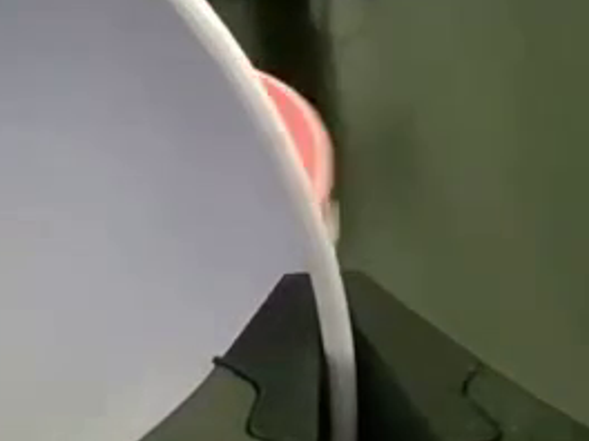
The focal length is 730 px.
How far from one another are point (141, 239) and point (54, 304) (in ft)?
0.079

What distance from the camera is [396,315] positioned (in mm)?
90

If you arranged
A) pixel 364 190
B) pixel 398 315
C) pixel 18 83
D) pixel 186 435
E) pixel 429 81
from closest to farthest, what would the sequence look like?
pixel 186 435, pixel 398 315, pixel 18 83, pixel 364 190, pixel 429 81

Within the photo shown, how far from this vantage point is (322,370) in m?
0.077

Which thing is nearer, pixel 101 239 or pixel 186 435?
pixel 186 435

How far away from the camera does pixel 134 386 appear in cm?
13.0

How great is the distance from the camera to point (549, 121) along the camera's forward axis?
51.9cm

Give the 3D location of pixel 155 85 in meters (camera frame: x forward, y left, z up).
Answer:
(0.110, 0.022, 0.021)

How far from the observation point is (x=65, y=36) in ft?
0.366

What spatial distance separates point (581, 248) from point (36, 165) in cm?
38.3

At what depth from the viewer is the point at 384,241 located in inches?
17.99

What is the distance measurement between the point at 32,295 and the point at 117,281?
0.061 ft

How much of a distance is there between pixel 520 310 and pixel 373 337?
0.355 meters

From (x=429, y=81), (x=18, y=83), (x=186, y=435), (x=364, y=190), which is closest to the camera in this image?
(x=186, y=435)

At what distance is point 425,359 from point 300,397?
0.61 inches

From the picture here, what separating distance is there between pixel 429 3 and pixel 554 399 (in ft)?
1.250

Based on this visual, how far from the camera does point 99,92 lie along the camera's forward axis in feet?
0.379

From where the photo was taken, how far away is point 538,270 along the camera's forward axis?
434mm

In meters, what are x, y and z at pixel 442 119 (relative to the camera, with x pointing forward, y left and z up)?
(0.530, -0.107, 0.074)

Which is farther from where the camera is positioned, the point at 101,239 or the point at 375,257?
the point at 375,257

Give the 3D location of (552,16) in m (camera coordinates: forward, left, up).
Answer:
(0.606, -0.214, 0.171)

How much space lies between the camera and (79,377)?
134 mm

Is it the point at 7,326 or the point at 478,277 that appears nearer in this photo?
the point at 7,326
